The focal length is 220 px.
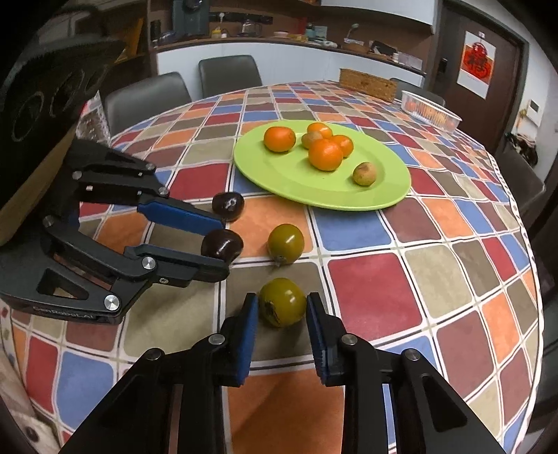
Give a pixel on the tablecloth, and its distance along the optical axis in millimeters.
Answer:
(377, 290), 148 millimeters

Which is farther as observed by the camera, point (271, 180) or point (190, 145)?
point (190, 145)

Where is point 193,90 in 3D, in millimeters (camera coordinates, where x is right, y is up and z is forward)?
(-457, 775, 841)

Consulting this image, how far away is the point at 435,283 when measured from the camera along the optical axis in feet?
0.499

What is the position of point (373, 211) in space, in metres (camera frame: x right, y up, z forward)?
(0.093, 0.030, 0.205)

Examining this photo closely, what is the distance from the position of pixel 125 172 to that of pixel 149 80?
90.2 centimetres

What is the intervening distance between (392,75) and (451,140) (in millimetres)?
1372

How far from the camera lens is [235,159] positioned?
21.6 centimetres

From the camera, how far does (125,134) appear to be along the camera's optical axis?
0.360 metres

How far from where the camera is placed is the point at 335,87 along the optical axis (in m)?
0.724

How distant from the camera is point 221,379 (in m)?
0.064

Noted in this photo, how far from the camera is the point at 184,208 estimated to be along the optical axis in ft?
0.411

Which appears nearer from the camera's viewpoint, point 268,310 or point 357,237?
point 268,310

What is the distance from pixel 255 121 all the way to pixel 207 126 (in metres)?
0.089

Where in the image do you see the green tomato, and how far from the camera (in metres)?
(281, 302), 0.114 metres

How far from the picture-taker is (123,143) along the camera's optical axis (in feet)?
1.058

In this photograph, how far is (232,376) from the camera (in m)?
0.064

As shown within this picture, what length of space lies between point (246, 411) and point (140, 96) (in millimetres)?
1006
